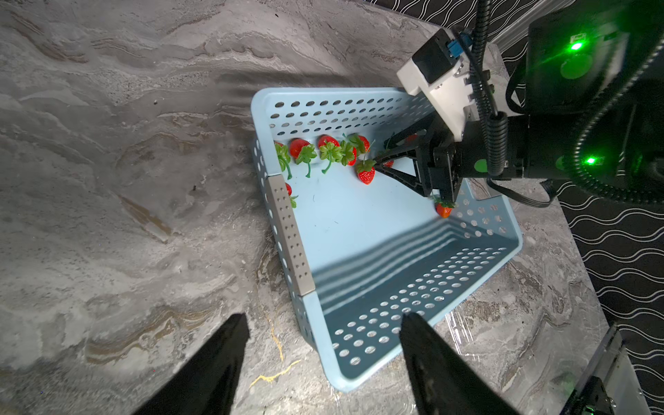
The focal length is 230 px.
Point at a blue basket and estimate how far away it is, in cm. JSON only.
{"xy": [377, 260], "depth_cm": 29.1}
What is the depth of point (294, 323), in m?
0.227
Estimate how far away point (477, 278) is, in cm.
26.0
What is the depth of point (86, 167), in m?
0.184
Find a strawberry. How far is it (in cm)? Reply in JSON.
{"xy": [303, 150], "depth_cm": 25.7}
